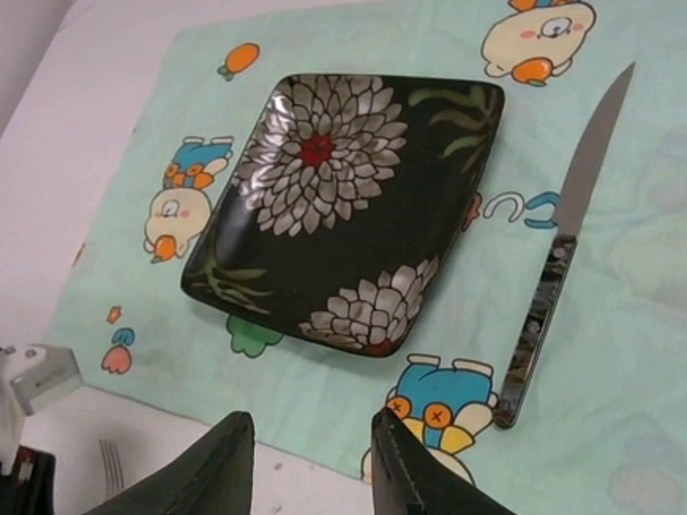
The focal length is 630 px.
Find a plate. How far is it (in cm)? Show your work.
Location: (324, 242)
Edge pixels: (283, 332), (400, 78)
Size in the image = √((400 - 283)² + (332 - 78)²) = 280 px
Physical size ≈ 19.3 cm
Depth = focal length · physical size / size in the image = 630 · 19.3 / 280 = 43.4 cm
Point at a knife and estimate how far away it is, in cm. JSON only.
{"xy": [588, 158], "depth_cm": 36.6}
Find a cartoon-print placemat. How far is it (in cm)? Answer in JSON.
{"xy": [683, 392], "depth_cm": 30.2}
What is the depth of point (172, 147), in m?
0.552
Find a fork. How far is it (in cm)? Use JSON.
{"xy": [106, 447], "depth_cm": 47.2}
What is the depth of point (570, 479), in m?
0.313
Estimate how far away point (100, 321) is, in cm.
52.3
